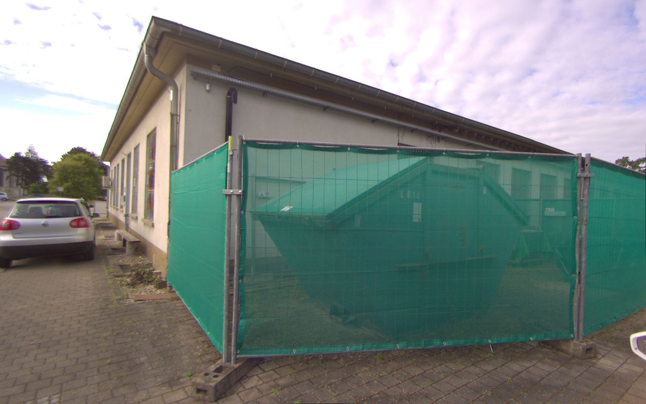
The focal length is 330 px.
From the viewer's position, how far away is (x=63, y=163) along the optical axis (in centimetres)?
6494

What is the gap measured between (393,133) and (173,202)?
5.76 metres

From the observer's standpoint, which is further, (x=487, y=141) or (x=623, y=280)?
(x=487, y=141)

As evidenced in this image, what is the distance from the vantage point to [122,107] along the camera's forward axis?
997 centimetres

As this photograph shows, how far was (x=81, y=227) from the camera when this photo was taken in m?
7.67

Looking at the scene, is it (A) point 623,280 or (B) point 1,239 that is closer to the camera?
(A) point 623,280

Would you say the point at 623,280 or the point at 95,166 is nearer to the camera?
the point at 623,280

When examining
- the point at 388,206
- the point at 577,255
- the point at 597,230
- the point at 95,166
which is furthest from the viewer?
the point at 95,166

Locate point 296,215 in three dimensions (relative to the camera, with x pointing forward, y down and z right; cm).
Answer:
(297, 10, -26)

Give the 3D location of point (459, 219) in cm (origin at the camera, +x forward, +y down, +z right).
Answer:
(325, 14, 131)

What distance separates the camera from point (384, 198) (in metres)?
3.21

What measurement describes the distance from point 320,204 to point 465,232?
4.88 ft

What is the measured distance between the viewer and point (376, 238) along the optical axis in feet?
10.4

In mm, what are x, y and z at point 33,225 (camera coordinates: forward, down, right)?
(7092, 425, -6245)

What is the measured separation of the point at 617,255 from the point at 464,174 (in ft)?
8.32

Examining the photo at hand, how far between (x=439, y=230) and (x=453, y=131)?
25.8ft

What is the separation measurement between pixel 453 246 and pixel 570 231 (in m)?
1.31

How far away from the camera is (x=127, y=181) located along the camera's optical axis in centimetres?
1387

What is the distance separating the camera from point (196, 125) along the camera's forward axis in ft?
18.9

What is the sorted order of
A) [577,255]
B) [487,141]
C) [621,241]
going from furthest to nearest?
[487,141], [621,241], [577,255]

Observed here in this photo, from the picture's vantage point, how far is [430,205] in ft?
10.8

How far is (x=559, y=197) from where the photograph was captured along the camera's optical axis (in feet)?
11.0

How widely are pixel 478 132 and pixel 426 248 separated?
8912 mm
